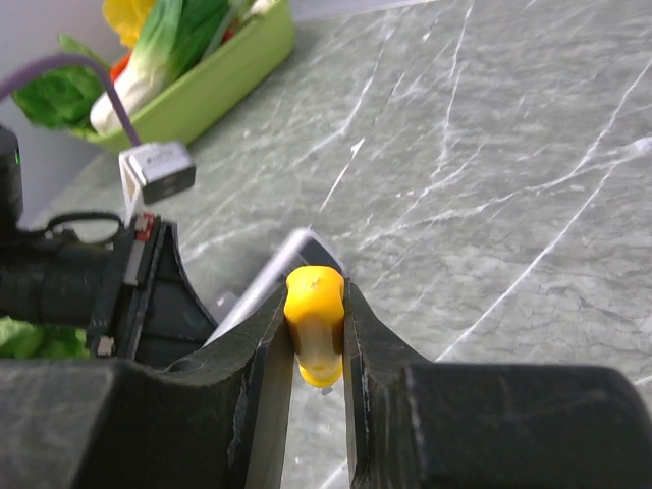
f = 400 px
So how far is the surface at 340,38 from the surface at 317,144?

23.6 cm.

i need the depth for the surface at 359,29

57.1 cm.

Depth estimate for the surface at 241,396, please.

7.0 cm.

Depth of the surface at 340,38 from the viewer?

57.8 cm.

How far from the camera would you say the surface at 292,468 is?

24.1 cm.

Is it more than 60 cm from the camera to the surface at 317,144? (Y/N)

N.

